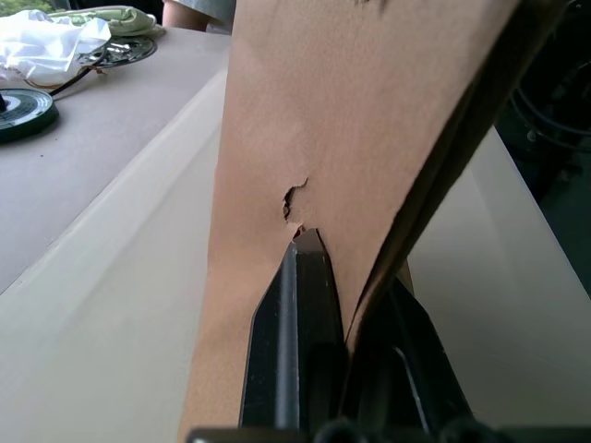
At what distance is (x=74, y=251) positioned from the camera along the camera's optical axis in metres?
0.240

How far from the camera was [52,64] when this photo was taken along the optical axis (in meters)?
0.440

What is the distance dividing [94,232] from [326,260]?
0.772 ft

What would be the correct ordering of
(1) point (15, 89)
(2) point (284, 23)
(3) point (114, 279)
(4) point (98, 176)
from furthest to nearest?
(1) point (15, 89) → (4) point (98, 176) → (3) point (114, 279) → (2) point (284, 23)

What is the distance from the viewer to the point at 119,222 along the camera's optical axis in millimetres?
261

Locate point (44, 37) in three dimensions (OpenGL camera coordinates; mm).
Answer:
(-334, 242, -464)

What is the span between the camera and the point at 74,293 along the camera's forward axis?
21.5cm

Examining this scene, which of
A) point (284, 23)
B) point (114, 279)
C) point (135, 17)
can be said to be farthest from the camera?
point (135, 17)

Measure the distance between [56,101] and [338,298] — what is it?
48.5 centimetres

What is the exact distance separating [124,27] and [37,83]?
191 millimetres

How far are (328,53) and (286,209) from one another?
0.143 ft

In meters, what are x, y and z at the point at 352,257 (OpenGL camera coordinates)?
(0.009, -0.006, -0.065)

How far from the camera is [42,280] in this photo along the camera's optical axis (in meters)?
0.222

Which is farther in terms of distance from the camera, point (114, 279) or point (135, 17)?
point (135, 17)

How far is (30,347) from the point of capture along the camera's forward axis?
188 millimetres

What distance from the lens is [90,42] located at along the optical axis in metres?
0.483

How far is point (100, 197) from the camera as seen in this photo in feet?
0.933

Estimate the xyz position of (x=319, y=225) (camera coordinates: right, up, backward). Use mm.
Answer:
(4, -1, -86)

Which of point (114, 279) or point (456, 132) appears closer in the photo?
point (456, 132)

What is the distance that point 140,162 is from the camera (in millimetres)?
320

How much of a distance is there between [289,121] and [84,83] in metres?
0.475

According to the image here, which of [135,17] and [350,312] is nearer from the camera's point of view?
[350,312]

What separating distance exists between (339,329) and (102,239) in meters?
0.236
